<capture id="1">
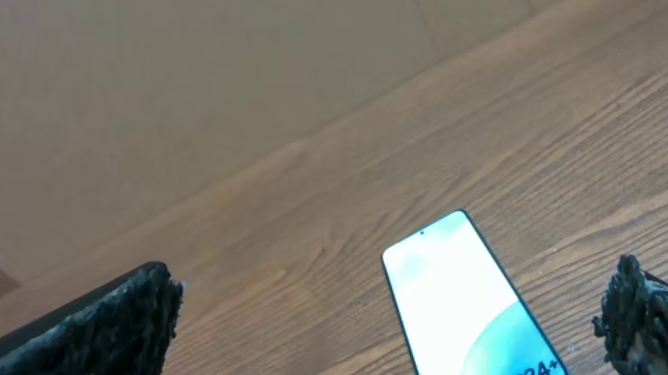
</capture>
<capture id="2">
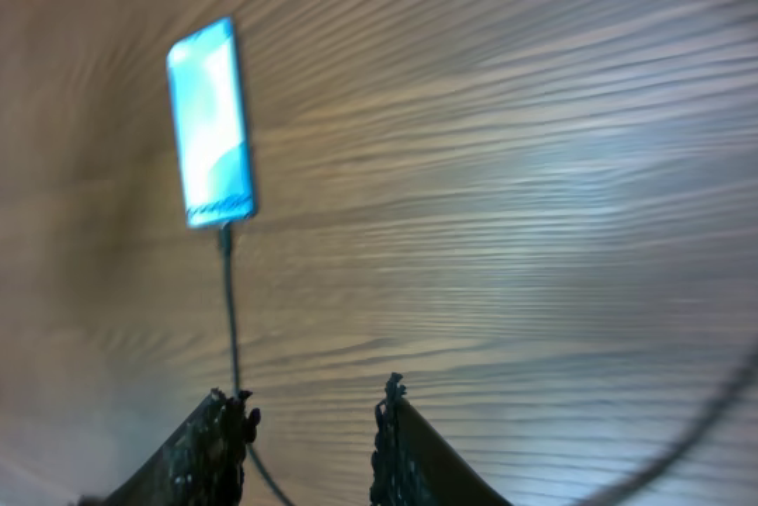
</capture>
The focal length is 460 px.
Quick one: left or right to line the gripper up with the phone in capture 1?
right
